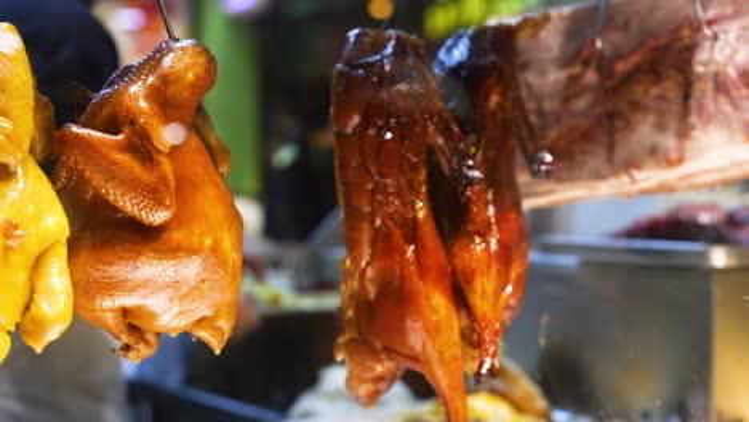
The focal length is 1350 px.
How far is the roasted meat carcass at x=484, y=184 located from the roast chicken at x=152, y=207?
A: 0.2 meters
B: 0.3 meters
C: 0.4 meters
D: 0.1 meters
C
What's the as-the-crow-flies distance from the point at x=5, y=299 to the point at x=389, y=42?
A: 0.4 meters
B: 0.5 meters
B
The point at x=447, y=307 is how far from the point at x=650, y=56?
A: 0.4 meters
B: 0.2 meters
A
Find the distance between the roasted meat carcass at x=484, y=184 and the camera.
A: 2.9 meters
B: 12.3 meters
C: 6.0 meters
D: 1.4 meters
D
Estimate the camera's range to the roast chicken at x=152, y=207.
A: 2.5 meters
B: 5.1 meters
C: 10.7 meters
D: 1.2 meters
D
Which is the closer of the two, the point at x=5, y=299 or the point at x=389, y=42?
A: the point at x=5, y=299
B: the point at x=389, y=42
A
